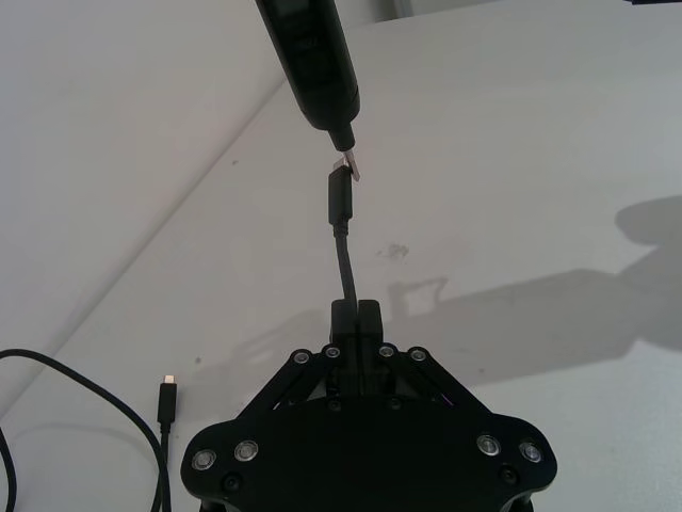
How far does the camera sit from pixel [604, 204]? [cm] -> 32.6
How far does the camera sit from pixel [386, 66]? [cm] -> 61.9
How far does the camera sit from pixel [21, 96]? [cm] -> 34.3
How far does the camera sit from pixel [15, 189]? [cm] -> 33.9
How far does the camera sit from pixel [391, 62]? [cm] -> 62.7
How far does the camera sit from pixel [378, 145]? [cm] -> 47.0
